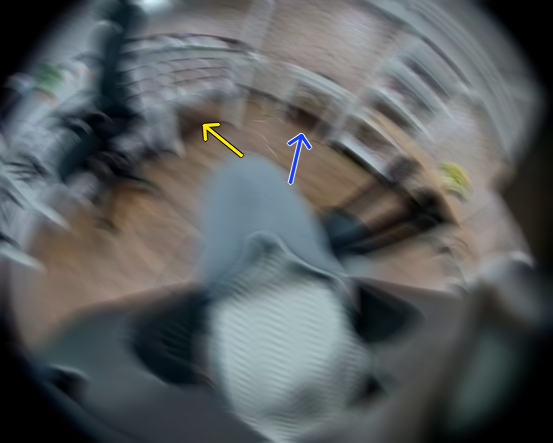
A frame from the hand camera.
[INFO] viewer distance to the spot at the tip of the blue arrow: 178 centimetres
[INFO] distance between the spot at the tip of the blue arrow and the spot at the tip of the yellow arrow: 138 centimetres
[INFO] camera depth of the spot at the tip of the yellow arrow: 127 centimetres
